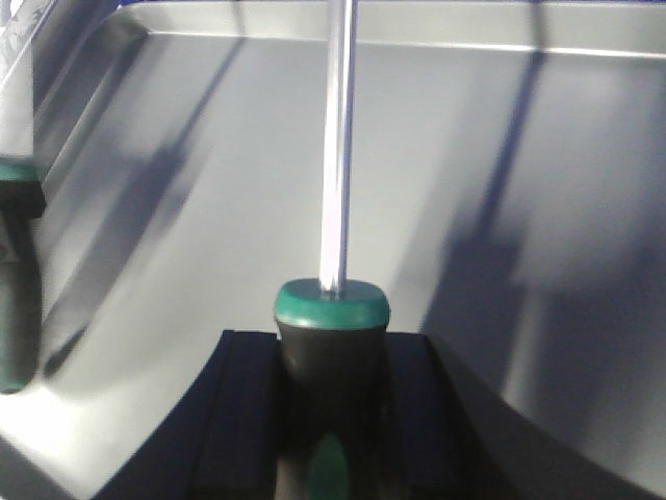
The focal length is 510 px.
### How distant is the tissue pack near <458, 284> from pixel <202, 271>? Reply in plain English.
I don't see a tissue pack.

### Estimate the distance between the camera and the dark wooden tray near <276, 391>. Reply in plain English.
I'd need a view that shows the dark wooden tray, and this one doesn't.

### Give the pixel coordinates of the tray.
<520, 156>

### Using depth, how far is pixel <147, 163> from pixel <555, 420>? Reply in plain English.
Pixel <555, 420> lies at a distance from pixel <147, 163> of about 214 mm.

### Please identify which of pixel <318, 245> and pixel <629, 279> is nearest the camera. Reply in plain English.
From the camera's viewpoint, the closer of pixel <318, 245> and pixel <629, 279> is pixel <629, 279>.

